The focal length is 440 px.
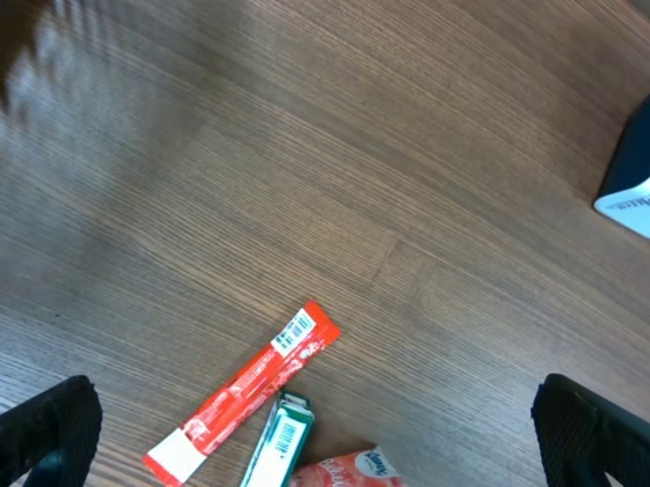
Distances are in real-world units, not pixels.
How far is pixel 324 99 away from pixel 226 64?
7.2 centimetres

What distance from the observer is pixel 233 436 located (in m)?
0.306

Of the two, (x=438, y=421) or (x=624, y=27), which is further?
(x=624, y=27)

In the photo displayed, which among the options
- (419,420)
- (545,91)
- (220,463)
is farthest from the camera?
(545,91)

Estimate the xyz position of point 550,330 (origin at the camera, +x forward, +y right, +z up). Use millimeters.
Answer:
(365, 187, -73)

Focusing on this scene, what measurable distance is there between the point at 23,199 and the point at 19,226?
17 millimetres

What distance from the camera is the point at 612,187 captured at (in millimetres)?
354

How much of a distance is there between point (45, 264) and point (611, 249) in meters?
0.438

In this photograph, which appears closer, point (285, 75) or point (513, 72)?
point (285, 75)

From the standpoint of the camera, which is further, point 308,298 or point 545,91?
point 545,91

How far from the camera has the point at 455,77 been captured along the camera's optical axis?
34.4cm

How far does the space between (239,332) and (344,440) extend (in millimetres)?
114

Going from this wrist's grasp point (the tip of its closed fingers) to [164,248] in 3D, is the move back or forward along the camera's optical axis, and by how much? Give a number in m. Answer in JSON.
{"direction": "forward", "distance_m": 0.200}

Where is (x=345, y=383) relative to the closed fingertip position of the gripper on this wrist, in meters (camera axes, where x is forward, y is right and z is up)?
(0.230, 0.018, -0.070)

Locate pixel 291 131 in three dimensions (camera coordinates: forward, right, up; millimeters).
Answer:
(315, -24, 80)

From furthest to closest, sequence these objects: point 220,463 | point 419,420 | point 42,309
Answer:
point 419,420
point 220,463
point 42,309

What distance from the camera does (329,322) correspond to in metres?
0.318

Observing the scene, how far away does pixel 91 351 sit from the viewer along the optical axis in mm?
285

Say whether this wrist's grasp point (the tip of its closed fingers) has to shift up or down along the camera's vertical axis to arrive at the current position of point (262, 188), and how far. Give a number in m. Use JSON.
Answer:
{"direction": "up", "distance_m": 0.073}

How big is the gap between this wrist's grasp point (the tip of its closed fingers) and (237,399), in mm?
226

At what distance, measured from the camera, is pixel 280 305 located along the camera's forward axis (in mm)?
314

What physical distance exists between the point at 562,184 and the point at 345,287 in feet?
0.670

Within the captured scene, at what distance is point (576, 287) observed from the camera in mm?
370

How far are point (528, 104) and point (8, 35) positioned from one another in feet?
1.237

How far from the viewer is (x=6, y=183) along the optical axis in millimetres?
273

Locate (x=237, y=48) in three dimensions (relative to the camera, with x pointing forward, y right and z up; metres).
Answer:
(0.306, -0.061, 0.137)

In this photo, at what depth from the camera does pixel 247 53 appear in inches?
12.10
